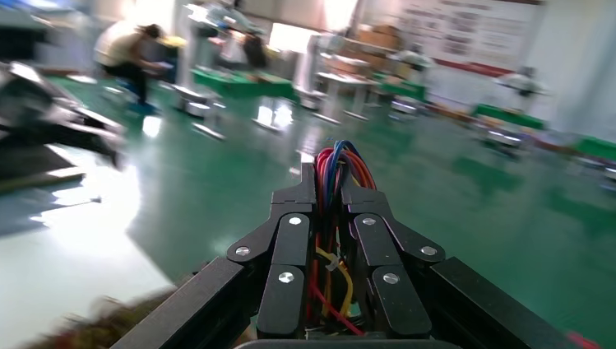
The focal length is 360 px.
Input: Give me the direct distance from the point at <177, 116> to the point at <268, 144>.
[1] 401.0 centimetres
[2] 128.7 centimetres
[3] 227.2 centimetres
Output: 2
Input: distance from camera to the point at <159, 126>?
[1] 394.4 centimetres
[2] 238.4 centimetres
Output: 1
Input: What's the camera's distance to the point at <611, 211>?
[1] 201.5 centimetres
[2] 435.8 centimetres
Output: 2
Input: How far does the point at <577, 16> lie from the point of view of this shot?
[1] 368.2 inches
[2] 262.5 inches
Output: 2
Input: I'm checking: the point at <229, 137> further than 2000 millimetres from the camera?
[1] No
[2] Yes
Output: 2
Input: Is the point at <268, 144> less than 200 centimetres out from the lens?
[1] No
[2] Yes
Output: 1
